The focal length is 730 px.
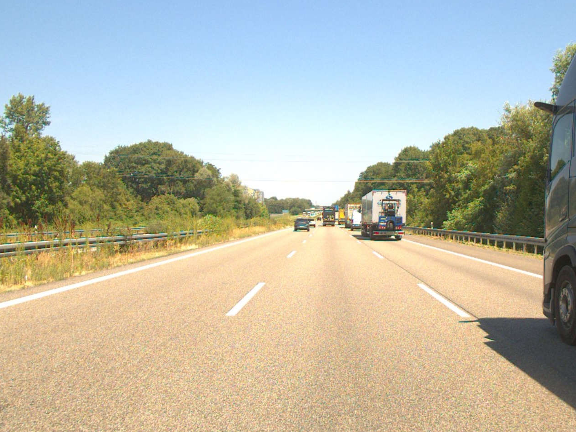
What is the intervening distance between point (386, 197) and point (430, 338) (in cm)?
4470

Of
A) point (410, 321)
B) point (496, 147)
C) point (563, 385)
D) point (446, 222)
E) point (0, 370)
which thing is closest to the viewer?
point (563, 385)

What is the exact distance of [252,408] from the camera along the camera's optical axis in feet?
19.9

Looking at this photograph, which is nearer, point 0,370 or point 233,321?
point 0,370

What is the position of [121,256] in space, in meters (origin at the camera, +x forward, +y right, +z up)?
(28.01, -6.19, -1.44)

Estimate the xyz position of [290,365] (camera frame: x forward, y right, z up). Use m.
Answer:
(7.82, 0.03, -1.51)

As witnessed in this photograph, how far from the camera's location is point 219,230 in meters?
50.5

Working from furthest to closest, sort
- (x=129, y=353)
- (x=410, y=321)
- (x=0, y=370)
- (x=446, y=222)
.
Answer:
(x=446, y=222), (x=410, y=321), (x=129, y=353), (x=0, y=370)

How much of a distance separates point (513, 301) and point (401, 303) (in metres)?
2.20

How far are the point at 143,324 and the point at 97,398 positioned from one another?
4463 mm

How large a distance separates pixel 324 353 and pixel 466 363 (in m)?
1.61

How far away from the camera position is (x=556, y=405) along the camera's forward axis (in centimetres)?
601

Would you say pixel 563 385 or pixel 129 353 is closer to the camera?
pixel 563 385

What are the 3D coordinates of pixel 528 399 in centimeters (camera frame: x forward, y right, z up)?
(620, 207, -152)

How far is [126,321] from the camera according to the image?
11074mm

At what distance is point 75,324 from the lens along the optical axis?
10.9 m

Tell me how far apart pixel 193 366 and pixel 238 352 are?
87 cm

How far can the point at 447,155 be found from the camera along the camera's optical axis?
73.6 metres

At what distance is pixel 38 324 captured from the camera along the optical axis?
10939mm

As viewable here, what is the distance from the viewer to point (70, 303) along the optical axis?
13489mm

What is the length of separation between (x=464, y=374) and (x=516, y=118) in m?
43.9

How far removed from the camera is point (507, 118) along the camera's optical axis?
52285mm

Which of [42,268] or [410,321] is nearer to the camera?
[410,321]
